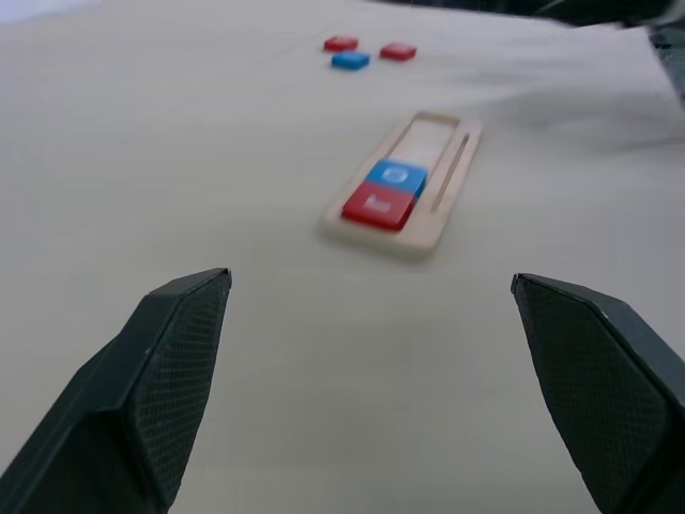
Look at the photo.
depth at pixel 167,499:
6.6 centimeters
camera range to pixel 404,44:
48.1 centimeters
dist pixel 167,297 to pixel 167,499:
3.3 centimeters
